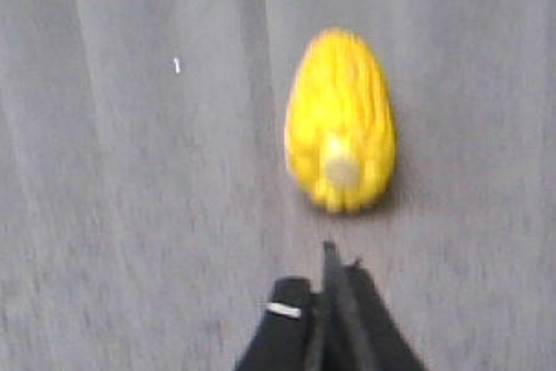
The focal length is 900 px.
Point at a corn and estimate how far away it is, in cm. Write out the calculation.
Pixel: (338, 136)
Opposite edges: (287, 121), (393, 121)
Size in the image = 393 - 287 = 106 px
Real size ≈ 4.8 cm
Distance from the camera = focal length × real size / size in the image = 900 × 4.8 / 106 = 40.8 cm
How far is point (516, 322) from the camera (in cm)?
32.4
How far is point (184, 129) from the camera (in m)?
0.504
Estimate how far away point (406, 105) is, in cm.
51.8
